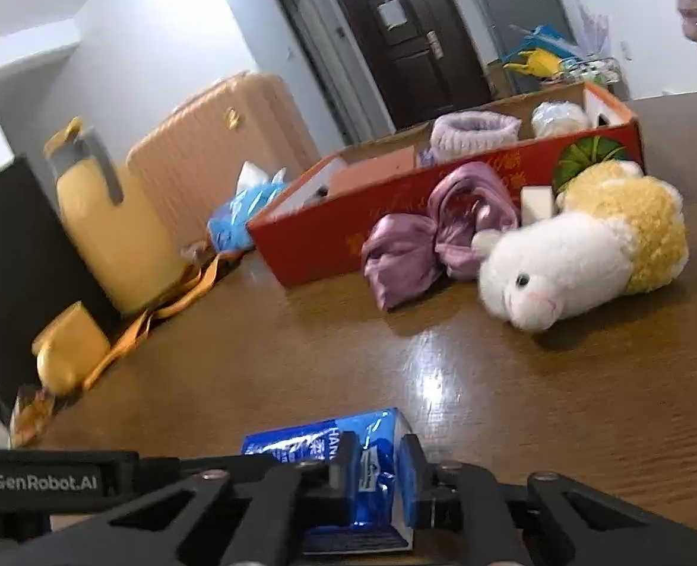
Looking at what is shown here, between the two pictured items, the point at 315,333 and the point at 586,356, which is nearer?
the point at 586,356

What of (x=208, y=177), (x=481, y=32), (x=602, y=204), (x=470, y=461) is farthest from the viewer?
(x=481, y=32)

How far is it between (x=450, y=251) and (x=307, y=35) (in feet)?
13.268

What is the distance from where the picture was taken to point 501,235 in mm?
221

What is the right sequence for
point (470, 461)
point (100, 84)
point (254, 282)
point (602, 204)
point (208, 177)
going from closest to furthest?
point (470, 461)
point (602, 204)
point (254, 282)
point (208, 177)
point (100, 84)

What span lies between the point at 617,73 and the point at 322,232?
1944 millimetres

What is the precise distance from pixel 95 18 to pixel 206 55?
47.98 inches

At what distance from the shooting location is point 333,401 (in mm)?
238

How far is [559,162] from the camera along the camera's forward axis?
26.3 cm

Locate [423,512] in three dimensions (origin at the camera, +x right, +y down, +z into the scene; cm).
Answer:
(1.7, 5.1, 8.9)

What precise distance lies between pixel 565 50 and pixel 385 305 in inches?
95.26

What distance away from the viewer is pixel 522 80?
2614mm

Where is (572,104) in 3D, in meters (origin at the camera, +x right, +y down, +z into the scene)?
(0.232, -0.199, 0.402)

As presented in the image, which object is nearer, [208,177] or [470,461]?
[470,461]

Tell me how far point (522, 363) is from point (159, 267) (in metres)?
0.572

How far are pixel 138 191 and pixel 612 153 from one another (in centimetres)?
61.5

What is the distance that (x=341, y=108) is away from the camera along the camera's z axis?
3.793m

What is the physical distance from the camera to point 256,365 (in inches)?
12.28

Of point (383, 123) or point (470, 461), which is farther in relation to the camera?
point (383, 123)

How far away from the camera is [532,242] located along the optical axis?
20.1cm

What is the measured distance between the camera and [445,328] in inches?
9.86

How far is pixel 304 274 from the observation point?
0.393 metres

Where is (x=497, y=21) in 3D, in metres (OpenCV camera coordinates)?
(0.936, -1.780, 2.444)
